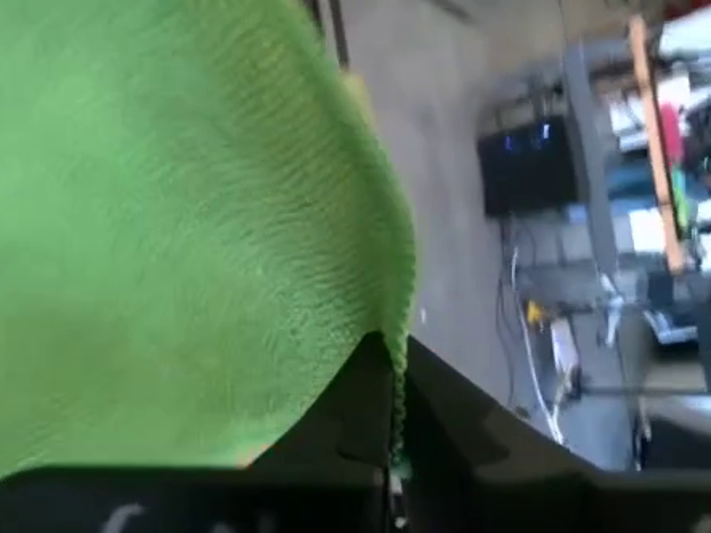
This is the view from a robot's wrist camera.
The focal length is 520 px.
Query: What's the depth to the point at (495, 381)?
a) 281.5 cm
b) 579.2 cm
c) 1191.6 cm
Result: a
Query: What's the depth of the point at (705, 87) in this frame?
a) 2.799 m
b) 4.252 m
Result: a
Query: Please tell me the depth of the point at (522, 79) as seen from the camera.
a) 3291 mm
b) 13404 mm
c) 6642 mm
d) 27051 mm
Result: a
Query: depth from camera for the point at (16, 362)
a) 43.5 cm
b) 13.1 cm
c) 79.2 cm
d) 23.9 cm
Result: b
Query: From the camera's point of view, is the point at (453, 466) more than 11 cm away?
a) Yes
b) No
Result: b
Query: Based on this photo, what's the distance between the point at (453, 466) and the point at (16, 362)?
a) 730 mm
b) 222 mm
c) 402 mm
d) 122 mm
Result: d
